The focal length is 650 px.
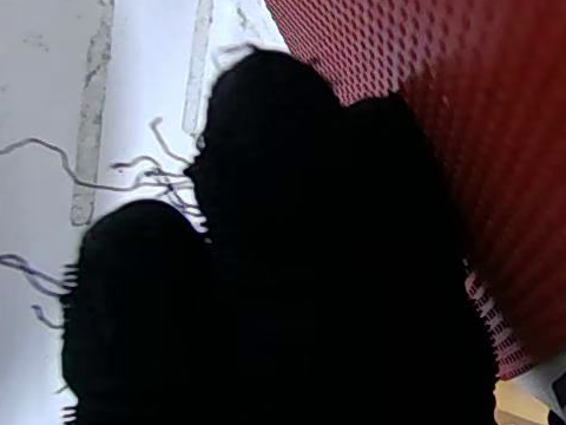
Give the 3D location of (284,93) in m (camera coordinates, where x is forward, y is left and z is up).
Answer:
(0.100, -0.001, 0.017)

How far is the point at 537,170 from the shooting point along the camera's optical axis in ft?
0.241

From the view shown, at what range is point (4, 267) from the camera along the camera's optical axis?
20.1 centimetres

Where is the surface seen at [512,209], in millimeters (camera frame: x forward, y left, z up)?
(82, -30, 1)

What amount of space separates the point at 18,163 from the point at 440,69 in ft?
0.467

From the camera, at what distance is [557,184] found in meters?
0.070

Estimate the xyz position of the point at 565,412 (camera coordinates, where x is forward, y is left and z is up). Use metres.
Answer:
(0.086, -0.041, -0.029)

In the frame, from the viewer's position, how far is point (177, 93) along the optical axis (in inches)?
9.81

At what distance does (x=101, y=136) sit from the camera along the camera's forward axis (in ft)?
0.729

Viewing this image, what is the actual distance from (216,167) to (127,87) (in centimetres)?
13.8

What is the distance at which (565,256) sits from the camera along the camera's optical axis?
74mm

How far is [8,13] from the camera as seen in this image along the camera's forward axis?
0.616 feet

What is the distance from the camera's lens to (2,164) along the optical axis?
195mm

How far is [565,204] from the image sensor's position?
7.0 cm

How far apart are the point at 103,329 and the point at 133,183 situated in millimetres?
148

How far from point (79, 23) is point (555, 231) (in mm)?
168

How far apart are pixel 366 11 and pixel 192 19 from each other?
6.11 inches

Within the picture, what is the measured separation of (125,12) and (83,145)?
1.70 inches
